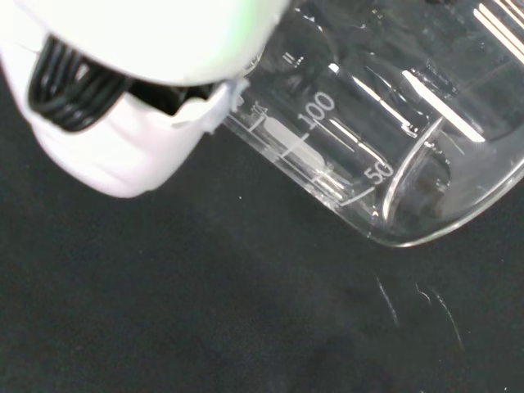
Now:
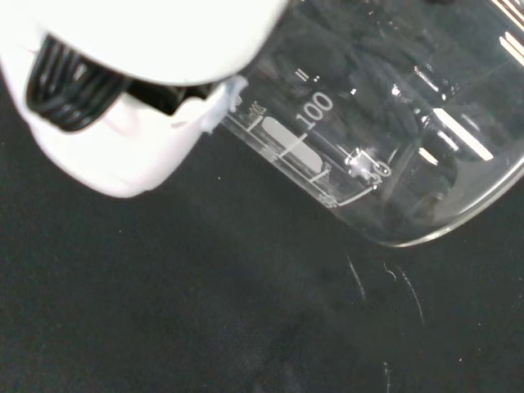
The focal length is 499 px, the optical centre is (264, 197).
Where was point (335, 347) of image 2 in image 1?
[367, 374]
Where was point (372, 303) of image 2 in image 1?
[404, 326]
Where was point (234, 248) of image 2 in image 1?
[256, 268]
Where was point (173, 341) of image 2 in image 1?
[194, 365]
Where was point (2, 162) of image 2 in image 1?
[26, 184]
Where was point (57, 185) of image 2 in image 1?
[79, 206]
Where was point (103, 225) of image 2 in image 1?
[124, 245]
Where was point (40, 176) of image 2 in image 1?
[62, 197]
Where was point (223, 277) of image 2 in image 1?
[246, 299]
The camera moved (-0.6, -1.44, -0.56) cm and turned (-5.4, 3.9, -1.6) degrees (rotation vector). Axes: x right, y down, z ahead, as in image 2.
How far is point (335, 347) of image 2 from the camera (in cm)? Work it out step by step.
Same point in image 1: (367, 374)
Lens distortion: small
With the camera's turn undone = (367, 374) rotated by (5.4, -3.9, 1.6) degrees = (326, 323)
Parallax in y = 323 - 347 = -24 px
Pixels from centre = 323 - 197 = 126 px
Depth = (focal length * move down - pixels from centre * move ahead) / parallax = (499 * (-1.44) - 126 * (-0.56)) / (-24) = (-718.56 - (-70.56)) / (-24) = -648 / (-24) = 27.0 cm
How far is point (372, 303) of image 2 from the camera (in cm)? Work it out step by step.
Same point in image 1: (404, 326)
Lens distortion: small
With the camera's turn undone = (404, 326) rotated by (5.4, -3.9, 1.6) degrees = (363, 278)
Parallax in y = 278 - 303 = -25 px
Pixels from centre = 278 - 197 = 81 px
Depth = (focal length * move down - pixels from centre * move ahead) / parallax = (499 * (-1.44) - 81 * (-0.56)) / (-25) = (-718.56 - (-45.36)) / (-25) = -673.2 / (-25) = 26.9 cm
